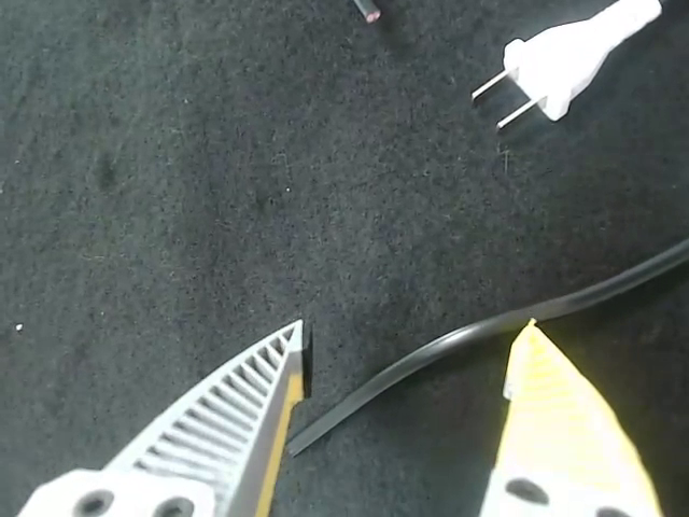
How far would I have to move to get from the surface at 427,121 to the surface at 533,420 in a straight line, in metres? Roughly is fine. 0.09
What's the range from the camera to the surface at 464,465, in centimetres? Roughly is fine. 13
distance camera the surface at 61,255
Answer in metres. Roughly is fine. 0.18
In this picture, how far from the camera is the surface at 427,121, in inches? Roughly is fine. 6
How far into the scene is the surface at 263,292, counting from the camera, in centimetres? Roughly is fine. 16
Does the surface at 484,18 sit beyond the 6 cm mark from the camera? Yes.
